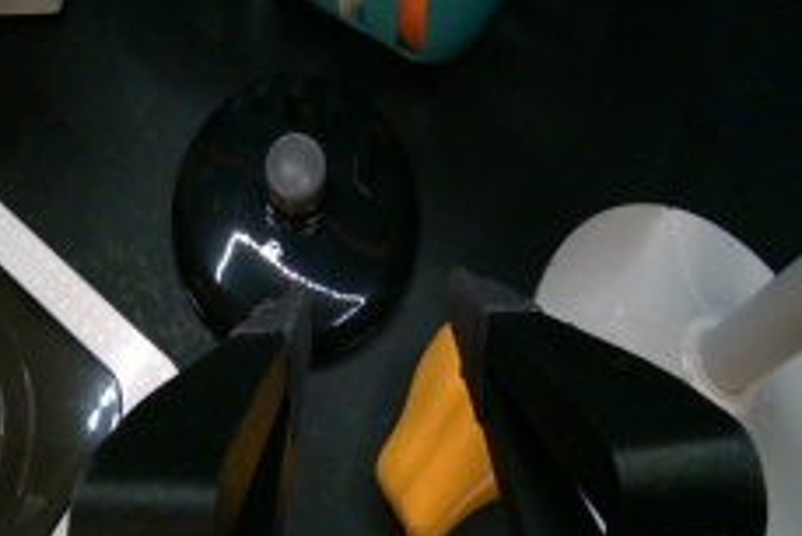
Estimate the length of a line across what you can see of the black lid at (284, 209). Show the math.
Real span ≈ 11.3 cm
Endpoints: (175, 188), (416, 236)
Apparent span = √((416 - 175)² + (236 - 188)²) = 246 px
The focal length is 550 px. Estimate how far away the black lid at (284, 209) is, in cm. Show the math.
Distance from the camera = focal length · real span / apparent span = 550 · 11.3 / 246 = 25.3 cm
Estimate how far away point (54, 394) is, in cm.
20.5
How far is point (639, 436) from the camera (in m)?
0.075
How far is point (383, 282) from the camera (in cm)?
24.3
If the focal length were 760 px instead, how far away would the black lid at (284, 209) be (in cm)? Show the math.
Distance from the camera = focal length · real span / apparent span = 760 · 11.3 / 246 = 34.9 cm
